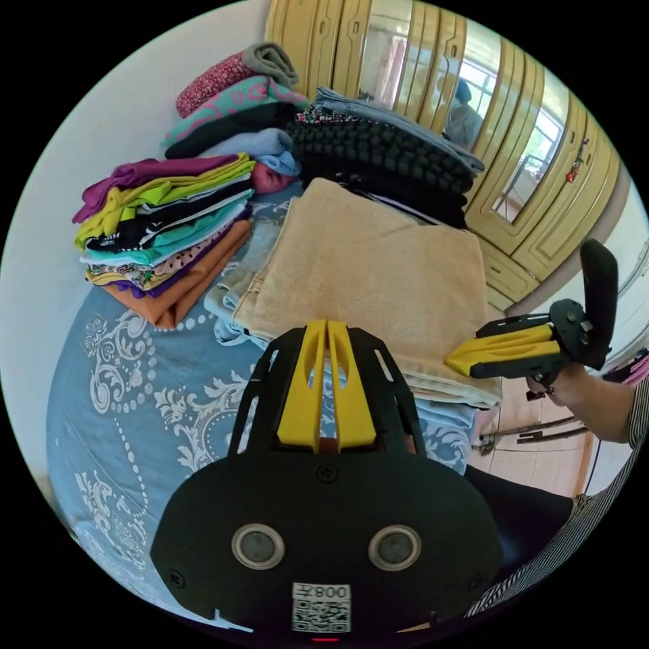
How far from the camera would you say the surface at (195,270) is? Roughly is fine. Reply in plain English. In this image, the depth of the surface at (195,270) is roughly 36 centimetres.
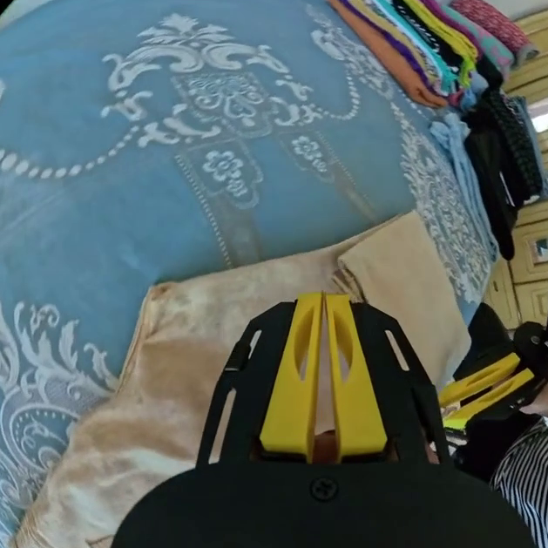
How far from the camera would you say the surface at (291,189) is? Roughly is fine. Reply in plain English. In this image, the depth of the surface at (291,189) is roughly 37 centimetres.
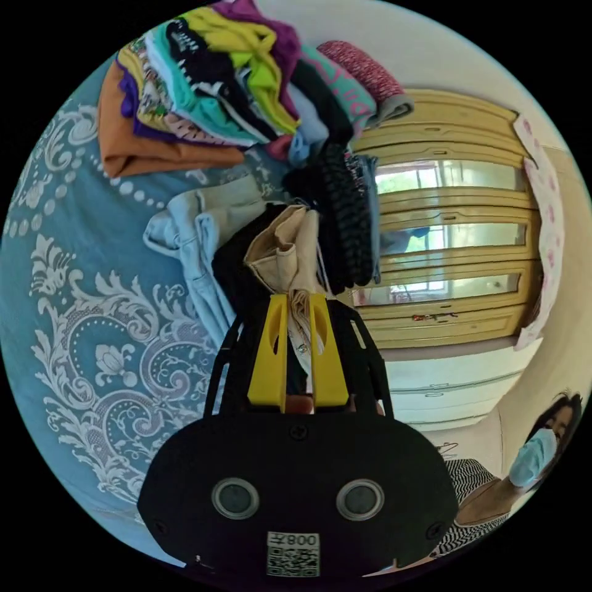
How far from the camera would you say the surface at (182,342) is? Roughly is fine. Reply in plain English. In this image, the depth of the surface at (182,342) is roughly 25 centimetres.
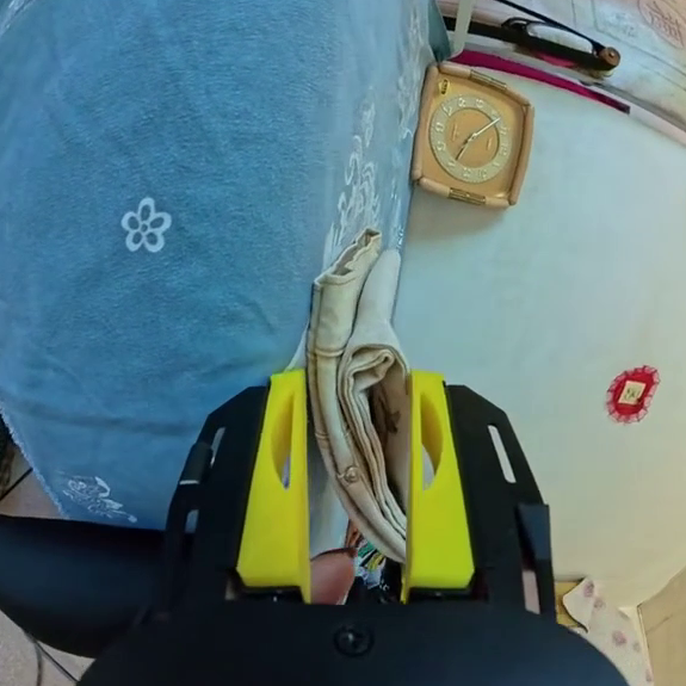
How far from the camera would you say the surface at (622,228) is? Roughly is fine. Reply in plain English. In this image, the depth of the surface at (622,228) is roughly 124 centimetres.
